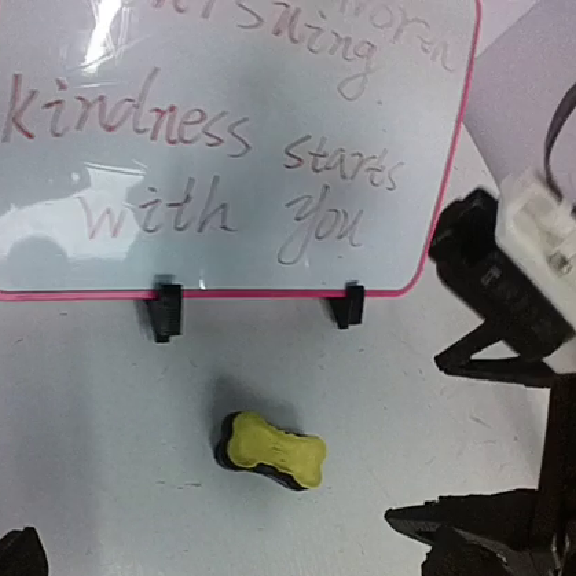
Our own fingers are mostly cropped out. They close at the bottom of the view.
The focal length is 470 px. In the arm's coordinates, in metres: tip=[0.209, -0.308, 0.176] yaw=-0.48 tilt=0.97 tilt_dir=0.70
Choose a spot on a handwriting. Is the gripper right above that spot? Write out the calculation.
Handwriting: pixel (191, 127)
Going straight down, the gripper lands at: (85, 528)
Error right in the image ≈ 0.013 m
Error up in the image ≈ 0.210 m
Image right, in the arm's axes = (cos(yaw), sin(yaw)) = (cos(-0.48), sin(-0.48)) = (0.887, -0.462)
Image up, in the arm's axes = (-sin(yaw), cos(yaw)) = (0.462, 0.887)
Move = error right × image right + error up × image up = 0.013 × (0.887, -0.462) + 0.210 × (0.462, 0.887) = (0.109, 0.180) m
Goal = tip + move = (0.209, -0.308) + (0.109, 0.180) = (0.318, -0.128) m
Distance to move = √(0.109² + 0.180²) = 0.210 m
Lined up (within 0.02 m)? 0.210 ≥ 0.02, so no
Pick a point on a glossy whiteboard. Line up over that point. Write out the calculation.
Glossy whiteboard: pixel (219, 147)
Going straight down, the gripper lands at: (85, 528)
Error right in the image ≈ 0.033 m
Error up in the image ≈ 0.208 m
Image right, in the arm's axes = (cos(yaw), sin(yaw)) = (cos(-0.48), sin(-0.48)) = (0.887, -0.462)
Image up, in the arm's axes = (-sin(yaw), cos(yaw)) = (0.462, 0.887)
Move = error right × image right + error up × image up = 0.033 × (0.887, -0.462) + 0.208 × (0.462, 0.887) = (0.125, 0.169) m
Goal = tip + move = (0.209, -0.308) + (0.125, 0.169) = (0.334, -0.139) m
Distance to move = √(0.125² + 0.169²) = 0.210 m
Lined up already (within 0.02 m)? 0.210 ≥ 0.02, so no
